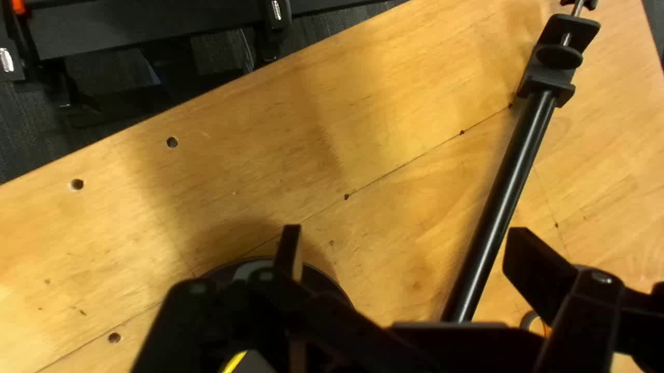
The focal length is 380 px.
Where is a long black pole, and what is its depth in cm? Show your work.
Location: (536, 115)
Edge pixels: (486, 202), (513, 212)
Span in the image = sqrt((513 - 486)^2 + (212 - 202)^2) = 29 px
True span: about 2.7 cm
Depth = focal length * true span / span in the image = 380 * 2.7 / 29 = 35.4 cm
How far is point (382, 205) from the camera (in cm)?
38.6
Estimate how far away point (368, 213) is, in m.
0.382
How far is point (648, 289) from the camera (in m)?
0.496
